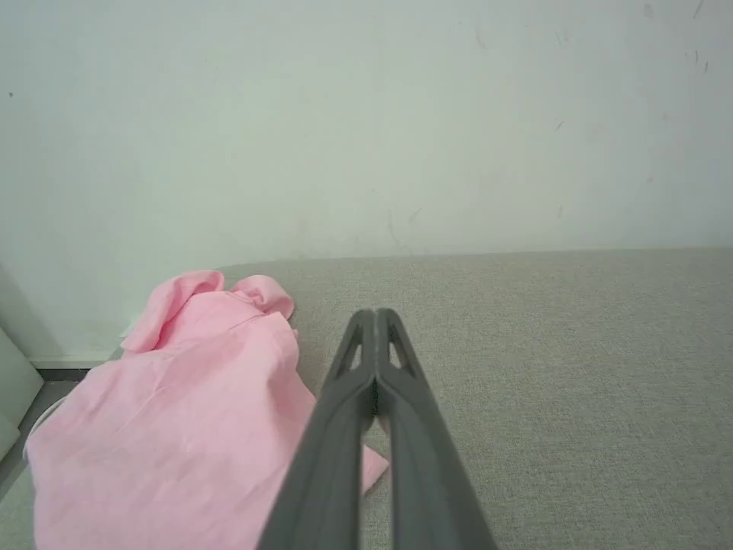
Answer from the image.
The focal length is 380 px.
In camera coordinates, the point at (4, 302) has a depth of 758 millimeters.
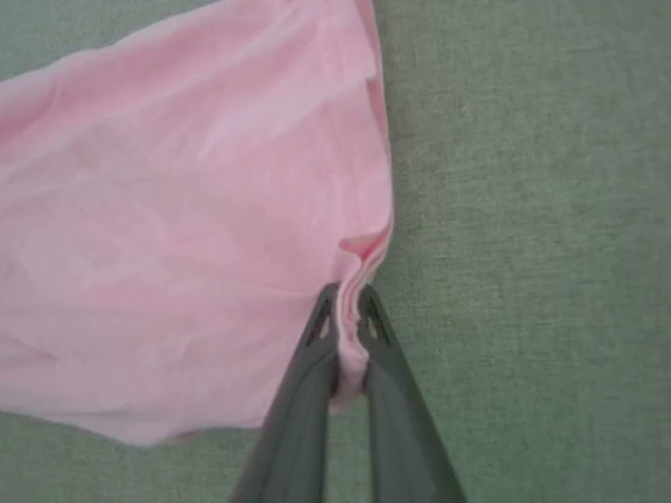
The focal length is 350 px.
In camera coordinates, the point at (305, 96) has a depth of 132 millimeters.
